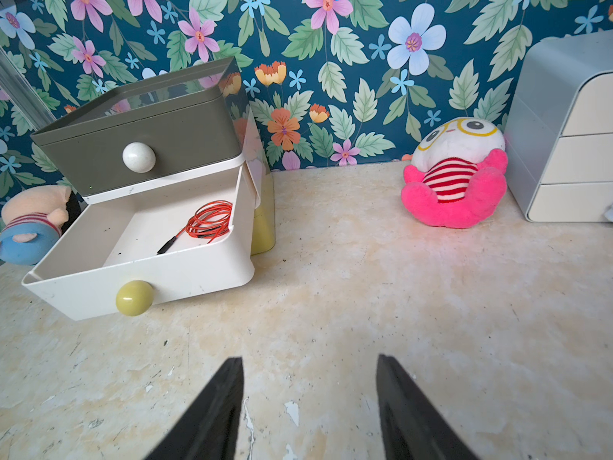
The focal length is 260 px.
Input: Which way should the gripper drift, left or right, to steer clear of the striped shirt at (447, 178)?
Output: left
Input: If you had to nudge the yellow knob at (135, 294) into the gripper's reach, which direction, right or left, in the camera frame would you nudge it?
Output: right
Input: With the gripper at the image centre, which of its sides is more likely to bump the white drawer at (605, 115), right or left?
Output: right
